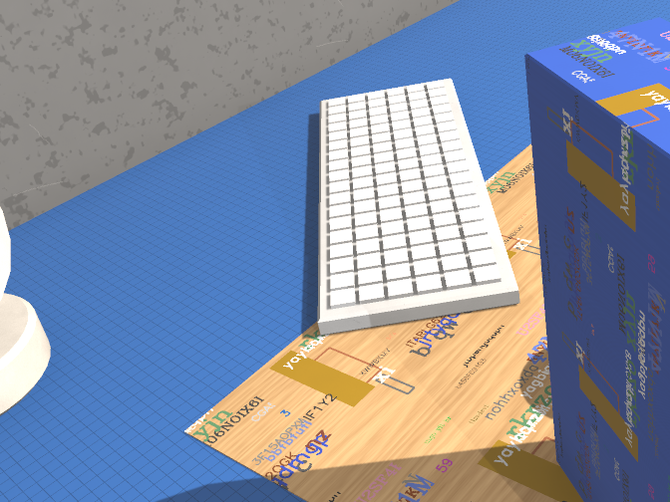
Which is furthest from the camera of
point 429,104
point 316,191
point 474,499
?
point 429,104

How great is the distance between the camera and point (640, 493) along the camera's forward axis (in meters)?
0.361

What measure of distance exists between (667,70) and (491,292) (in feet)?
0.914

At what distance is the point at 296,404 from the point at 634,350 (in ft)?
0.842

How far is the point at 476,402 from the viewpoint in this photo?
511mm

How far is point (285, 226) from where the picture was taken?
0.720 metres

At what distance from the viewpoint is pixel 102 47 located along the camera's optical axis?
81.2 centimetres

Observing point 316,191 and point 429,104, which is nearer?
point 316,191

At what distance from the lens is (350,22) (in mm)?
999

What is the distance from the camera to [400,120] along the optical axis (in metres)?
0.807

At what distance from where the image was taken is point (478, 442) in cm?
48.5

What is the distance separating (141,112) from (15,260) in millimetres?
189

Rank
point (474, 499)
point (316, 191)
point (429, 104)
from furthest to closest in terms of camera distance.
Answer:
point (429, 104) > point (316, 191) > point (474, 499)

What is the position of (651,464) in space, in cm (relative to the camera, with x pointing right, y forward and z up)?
(12.1, 34.1, -8.1)

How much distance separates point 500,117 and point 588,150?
511mm

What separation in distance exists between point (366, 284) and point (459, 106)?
0.914ft

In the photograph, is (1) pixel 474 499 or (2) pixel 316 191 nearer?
(1) pixel 474 499

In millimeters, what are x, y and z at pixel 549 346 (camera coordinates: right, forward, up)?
(100, 419, -44)

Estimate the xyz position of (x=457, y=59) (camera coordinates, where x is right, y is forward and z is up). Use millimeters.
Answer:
(128, 948, 202)

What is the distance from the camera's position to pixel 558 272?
1.243ft

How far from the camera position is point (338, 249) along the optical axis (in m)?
0.643

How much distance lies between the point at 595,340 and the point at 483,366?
18.0 cm
